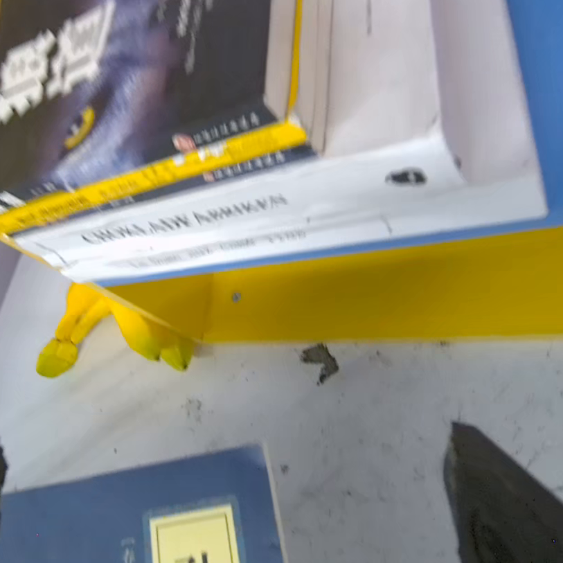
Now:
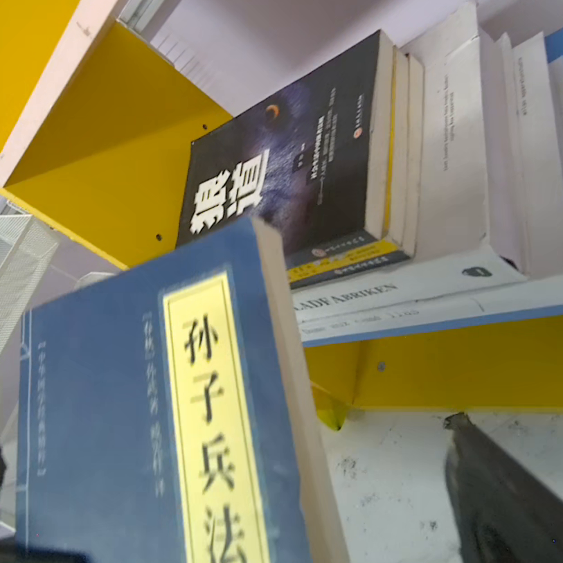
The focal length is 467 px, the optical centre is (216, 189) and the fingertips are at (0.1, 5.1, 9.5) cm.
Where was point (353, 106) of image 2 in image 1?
out of view
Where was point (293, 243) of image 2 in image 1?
[145, 128]
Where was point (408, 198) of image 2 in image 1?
[318, 68]
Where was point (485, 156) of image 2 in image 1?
[430, 16]
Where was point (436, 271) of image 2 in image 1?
[350, 174]
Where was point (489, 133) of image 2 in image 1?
out of view
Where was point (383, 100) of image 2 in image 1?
out of view
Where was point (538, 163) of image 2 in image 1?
[475, 42]
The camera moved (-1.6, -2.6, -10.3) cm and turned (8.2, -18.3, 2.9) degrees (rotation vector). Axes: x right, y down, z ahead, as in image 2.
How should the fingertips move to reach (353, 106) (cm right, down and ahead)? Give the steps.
Match in image 1: out of view, so can't triangulate
Depth ≈ 29.4 cm
Right of the camera ≈ 8.6 cm
Down from the camera ≈ -4.9 cm
From the fingertips = (right, down, depth) - fingertips = (8.6, -4.9, 29.4) - (0.1, 5.1, 9.5) = (8.5, -10.0, 19.9) cm
Is that point where the fingertips would close? no
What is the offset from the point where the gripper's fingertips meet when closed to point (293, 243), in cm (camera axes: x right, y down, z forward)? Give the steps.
Match in image 1: (145, 128)
Lens distortion: small, but non-square pixels can throw off triangulation
Depth ≈ 28.4 cm
Right of the camera ≈ 4.7 cm
Down from the camera ≈ 3.1 cm
From the fingertips = (right, down, depth) - fingertips = (4.7, 3.1, 28.4) - (0.1, 5.1, 9.5) = (4.6, -2.0, 18.9) cm
Is that point where the fingertips would close? no
